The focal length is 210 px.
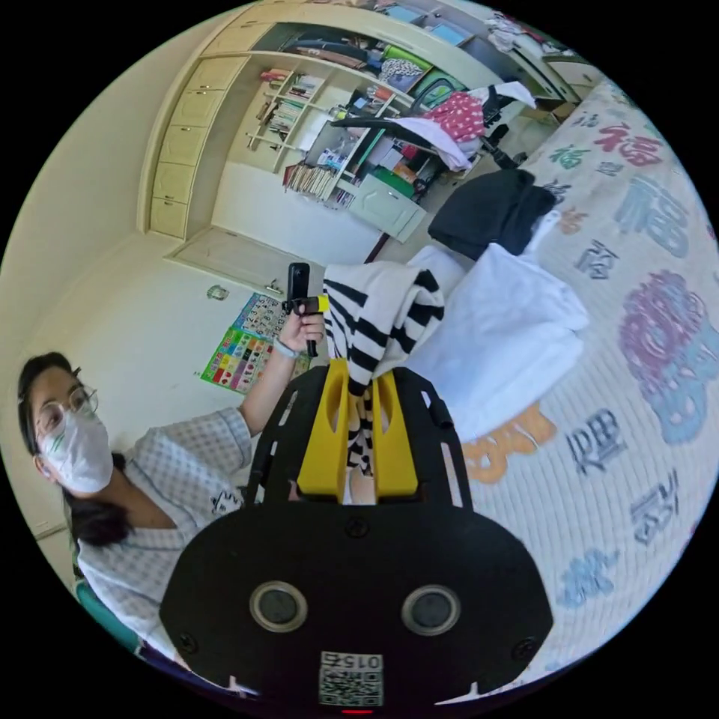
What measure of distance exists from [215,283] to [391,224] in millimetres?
1701

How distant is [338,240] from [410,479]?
266.7cm

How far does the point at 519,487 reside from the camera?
6.87 inches

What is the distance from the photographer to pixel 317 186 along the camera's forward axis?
1362 mm

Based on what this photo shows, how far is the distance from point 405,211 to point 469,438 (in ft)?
6.613

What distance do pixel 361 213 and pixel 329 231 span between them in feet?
2.116

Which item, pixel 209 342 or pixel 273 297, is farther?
pixel 273 297

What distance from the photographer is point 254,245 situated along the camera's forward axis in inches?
85.27

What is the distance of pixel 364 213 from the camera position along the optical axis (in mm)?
1609

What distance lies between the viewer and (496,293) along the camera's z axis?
0.632 ft

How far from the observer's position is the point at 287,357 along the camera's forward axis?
0.446m

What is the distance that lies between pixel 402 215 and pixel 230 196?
199.3 cm

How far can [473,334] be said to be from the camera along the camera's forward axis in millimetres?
209

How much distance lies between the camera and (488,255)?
0.210m

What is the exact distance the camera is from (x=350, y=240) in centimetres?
222.9

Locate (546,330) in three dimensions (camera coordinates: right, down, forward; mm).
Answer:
(169, -32, 145)

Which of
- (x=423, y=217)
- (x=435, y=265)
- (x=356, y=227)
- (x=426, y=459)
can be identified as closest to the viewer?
(x=426, y=459)

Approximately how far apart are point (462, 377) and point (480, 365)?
24mm

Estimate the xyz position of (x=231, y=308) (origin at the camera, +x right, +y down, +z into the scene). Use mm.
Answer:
(-1050, -465, 1481)

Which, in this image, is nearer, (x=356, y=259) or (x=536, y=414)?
(x=536, y=414)

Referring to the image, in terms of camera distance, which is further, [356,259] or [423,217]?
[356,259]

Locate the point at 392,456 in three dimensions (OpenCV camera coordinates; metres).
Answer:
(0.011, 0.031, 0.068)

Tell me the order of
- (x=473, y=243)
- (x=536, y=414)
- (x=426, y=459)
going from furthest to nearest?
(x=473, y=243) > (x=536, y=414) > (x=426, y=459)
